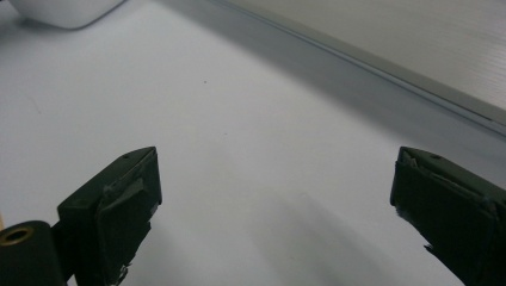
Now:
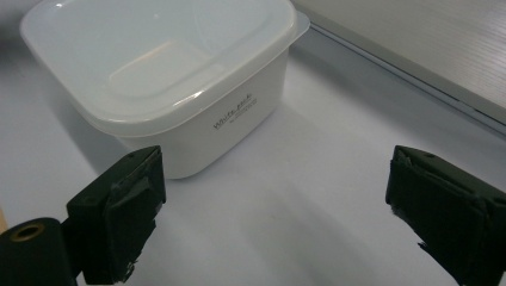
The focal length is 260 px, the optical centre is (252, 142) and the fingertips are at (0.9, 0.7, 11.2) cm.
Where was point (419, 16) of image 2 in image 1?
[434, 30]
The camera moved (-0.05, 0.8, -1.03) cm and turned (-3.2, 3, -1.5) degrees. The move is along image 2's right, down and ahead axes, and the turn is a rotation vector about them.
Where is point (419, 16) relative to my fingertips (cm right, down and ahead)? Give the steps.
Same point in image 1: (434, 30)
Lens distortion: small
With the camera's turn undone = (434, 30) rotated by (3.2, -3, 1.5) degrees = (422, 21)
Disparity in y = 21 - 16 = 5 px, too small to triangulate
Estimated depth ≈ 20.3 cm
Right of the camera ≈ 13.2 cm
Down from the camera ≈ -10.0 cm
From the fingertips = (right, down, depth) - fingertips = (13.2, -10.0, 20.3) - (0.9, 0.7, 11.2) = (12.3, -10.7, 9.1) cm
Between the fingers? no
